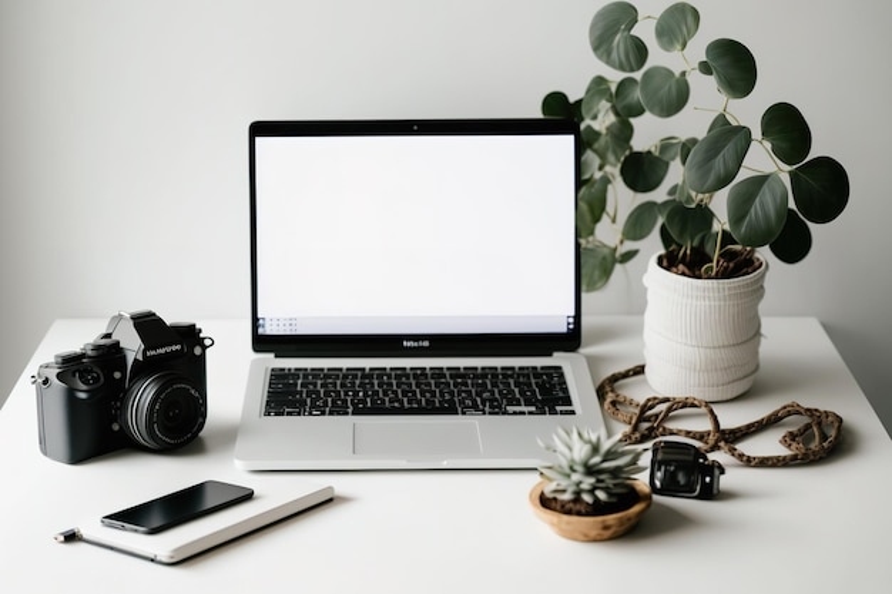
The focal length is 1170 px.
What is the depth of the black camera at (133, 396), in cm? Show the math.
Opposite edges: (31, 382), (206, 382)
Physical size ≈ 18.9 cm
Size in pixels = 206 − 31 = 175 px
Distance = focal length × physical size / size in pixels = 1170 × 18.9 / 175 = 126.4 cm
